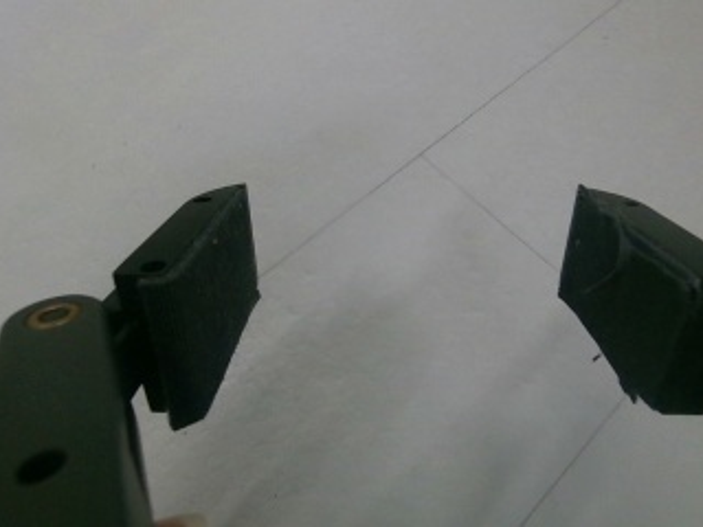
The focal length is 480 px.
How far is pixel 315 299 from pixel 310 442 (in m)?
0.039

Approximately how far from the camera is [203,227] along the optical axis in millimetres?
89

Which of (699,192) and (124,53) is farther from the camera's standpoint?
(124,53)

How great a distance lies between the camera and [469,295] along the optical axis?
13.6 cm

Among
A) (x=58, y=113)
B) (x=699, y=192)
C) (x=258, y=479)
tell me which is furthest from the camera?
(x=58, y=113)

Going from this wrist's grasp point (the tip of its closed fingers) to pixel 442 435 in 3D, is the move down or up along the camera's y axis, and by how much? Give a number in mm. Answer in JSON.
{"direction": "down", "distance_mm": 49}

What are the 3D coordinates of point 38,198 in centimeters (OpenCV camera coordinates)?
(-9.8, -2.0, 15.5)

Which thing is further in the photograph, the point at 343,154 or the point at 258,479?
the point at 343,154

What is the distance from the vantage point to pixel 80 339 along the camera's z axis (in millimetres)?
70

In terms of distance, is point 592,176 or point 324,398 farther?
point 592,176

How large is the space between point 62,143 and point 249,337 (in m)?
0.096

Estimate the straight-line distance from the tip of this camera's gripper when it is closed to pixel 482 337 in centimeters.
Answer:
4.3

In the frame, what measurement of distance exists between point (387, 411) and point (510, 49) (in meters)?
0.142

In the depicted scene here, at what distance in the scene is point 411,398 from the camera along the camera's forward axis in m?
0.125

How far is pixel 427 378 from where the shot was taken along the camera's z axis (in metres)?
0.127

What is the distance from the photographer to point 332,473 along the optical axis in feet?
0.386

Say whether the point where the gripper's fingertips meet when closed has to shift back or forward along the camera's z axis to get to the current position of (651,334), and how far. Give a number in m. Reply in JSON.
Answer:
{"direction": "back", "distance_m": 0.029}

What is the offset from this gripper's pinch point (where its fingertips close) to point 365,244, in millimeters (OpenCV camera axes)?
(-6, -1, 37)

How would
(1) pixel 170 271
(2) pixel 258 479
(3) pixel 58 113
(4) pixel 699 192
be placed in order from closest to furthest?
1. (1) pixel 170 271
2. (2) pixel 258 479
3. (4) pixel 699 192
4. (3) pixel 58 113

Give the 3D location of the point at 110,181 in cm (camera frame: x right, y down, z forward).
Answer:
(-7.7, -2.6, 15.7)

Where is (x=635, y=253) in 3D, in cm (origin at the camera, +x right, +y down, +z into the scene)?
(5.0, -0.2, 8.1)

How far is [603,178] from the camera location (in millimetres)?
152

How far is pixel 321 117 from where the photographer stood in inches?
6.52

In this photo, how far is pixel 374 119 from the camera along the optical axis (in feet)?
0.541

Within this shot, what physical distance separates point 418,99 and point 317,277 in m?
0.076

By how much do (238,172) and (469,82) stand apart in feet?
0.290

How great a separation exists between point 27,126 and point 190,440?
0.123 m
